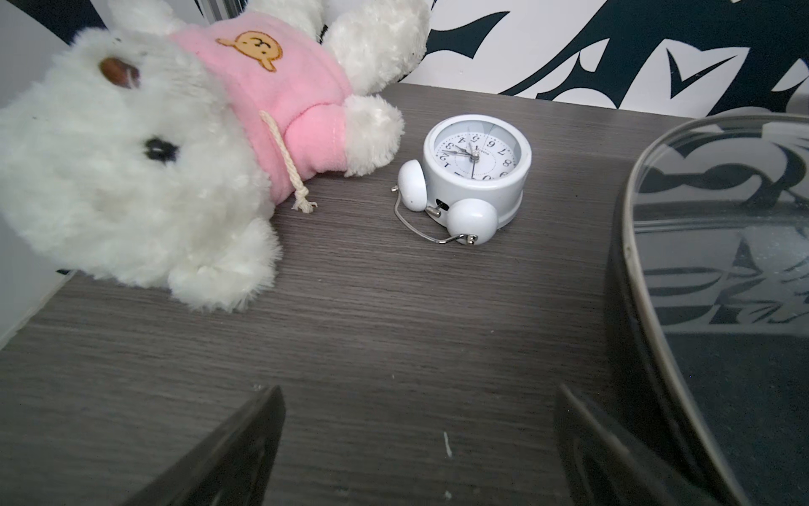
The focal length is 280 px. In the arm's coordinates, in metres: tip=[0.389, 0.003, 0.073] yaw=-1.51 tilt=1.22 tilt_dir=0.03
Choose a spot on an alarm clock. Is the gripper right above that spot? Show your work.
Alarm clock: pixel (477, 161)
Going straight down, the gripper lands at: (404, 441)
Offset right in the image ≈ 0.050 m
Offset up in the image ≈ 0.157 m
Image right, in the arm's axes = (cos(yaw), sin(yaw)) = (cos(-1.51), sin(-1.51)) = (0.061, -0.998)
Image up, in the arm's axes = (-sin(yaw), cos(yaw)) = (0.998, 0.061)
Move = offset right × image right + offset up × image up = 0.050 × (0.061, -0.998) + 0.157 × (0.998, 0.061) = (0.160, -0.040) m
Target = tip + move = (0.389, 0.003) + (0.160, -0.040) = (0.549, -0.037) m
Distance to move = √(0.160² + (-0.040)²) = 0.165 m
Lined up (within 0.02 m)? 0.165 ≥ 0.02, so no
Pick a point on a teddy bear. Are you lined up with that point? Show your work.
Teddy bear: pixel (131, 152)
Going straight down, the gripper lands at: (404, 441)
Offset right in the image ≈ -0.129 m
Offset up in the image ≈ 0.087 m
Image right, in the arm's axes = (cos(yaw), sin(yaw)) = (cos(-1.51), sin(-1.51)) = (0.061, -0.998)
Image up, in the arm's axes = (-sin(yaw), cos(yaw)) = (0.998, 0.061)
Move = offset right × image right + offset up × image up = -0.129 × (0.061, -0.998) + 0.087 × (0.998, 0.061) = (0.079, 0.134) m
Target = tip + move = (0.389, 0.003) + (0.079, 0.134) = (0.468, 0.137) m
Distance to move = √(0.079² + 0.134²) = 0.156 m
Lined up (within 0.02 m)? 0.156 ≥ 0.02, so no
